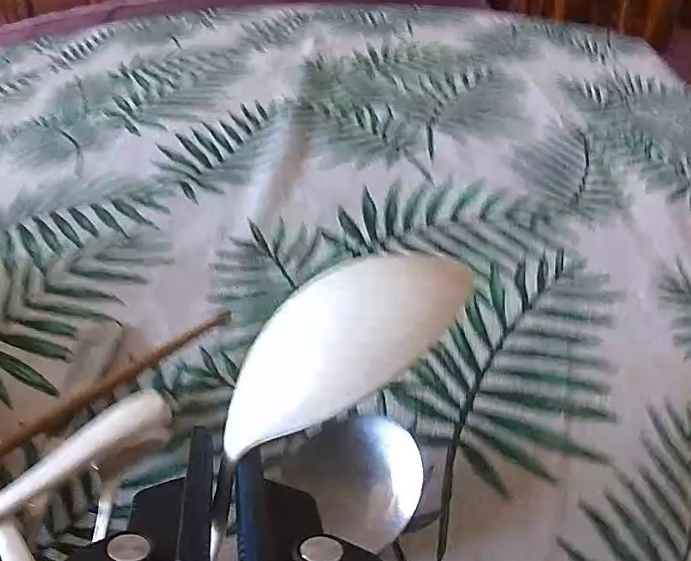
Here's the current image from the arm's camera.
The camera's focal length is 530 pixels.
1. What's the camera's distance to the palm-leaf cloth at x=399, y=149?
~295 mm
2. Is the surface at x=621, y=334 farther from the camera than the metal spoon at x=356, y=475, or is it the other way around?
the surface at x=621, y=334
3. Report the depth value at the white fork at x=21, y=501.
~133 mm
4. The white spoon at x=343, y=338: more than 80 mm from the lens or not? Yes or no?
yes
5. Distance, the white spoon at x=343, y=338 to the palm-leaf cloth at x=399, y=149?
~205 mm
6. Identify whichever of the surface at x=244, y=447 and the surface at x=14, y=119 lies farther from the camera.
the surface at x=14, y=119
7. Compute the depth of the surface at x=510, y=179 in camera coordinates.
~275 mm
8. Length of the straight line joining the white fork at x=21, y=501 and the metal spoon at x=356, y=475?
~106 mm
